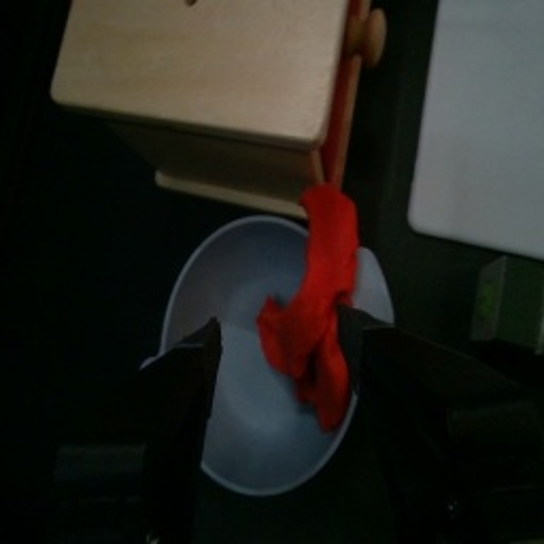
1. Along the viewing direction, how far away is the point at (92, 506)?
about 6.8 centimeters
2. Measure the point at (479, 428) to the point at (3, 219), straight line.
about 41.3 centimeters
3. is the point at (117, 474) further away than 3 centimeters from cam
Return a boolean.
true
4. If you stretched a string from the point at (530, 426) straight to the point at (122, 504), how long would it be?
about 8.8 centimeters
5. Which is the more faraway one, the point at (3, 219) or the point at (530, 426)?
the point at (3, 219)
